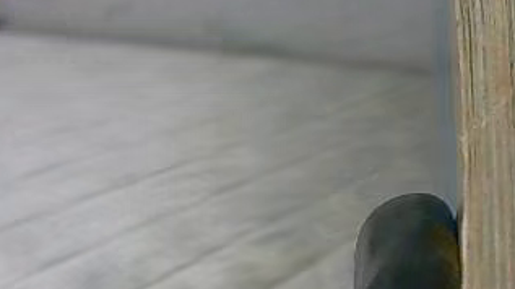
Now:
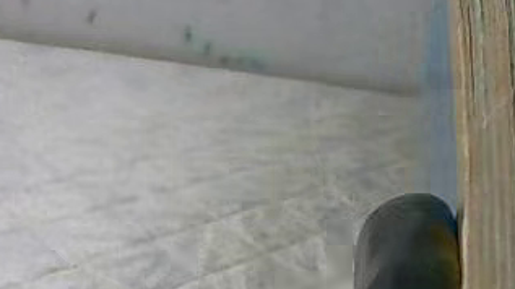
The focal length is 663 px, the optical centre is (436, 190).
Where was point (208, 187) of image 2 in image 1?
[298, 172]
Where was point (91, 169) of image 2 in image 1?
[186, 163]
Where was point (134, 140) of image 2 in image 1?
[208, 133]
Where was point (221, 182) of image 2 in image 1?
[306, 167]
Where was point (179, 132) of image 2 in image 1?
[242, 123]
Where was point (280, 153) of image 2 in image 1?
[341, 137]
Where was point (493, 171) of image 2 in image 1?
moved
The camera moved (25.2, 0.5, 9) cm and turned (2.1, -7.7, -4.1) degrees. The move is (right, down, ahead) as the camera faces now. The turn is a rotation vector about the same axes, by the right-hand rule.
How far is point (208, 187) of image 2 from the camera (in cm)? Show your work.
Match in image 1: (298, 172)
Lens distortion: small
Corrected for the turn = (298, 172) rotated by (-2.1, 7.7, 4.1) degrees = (390, 190)
Parallax in x = 390 - 208 = 182 px
Pixels from centre = 390 - 436 = -46 px
Depth = (focal length * move right - pixels from centre * move ahead) / parallax = (663 * 25.2 - (-46) * 9) / 182 = (16707.6 - (-414)) / 182 = 17121.6 / 182 = 94.1 cm
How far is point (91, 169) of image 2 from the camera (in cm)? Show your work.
Match in image 1: (186, 163)
Lens distortion: small
Corrected for the turn = (186, 163) rotated by (-2.1, 7.7, 4.1) degrees = (285, 174)
Parallax in x = 285 - 91 = 194 px
Pixels from centre = 285 - 436 = -151 px
Depth = (focal length * move right - pixels from centre * move ahead) / parallax = (663 * 25.2 - (-151) * 9) / 194 = (16707.6 - (-1359)) / 194 = 18066.6 / 194 = 93.1 cm
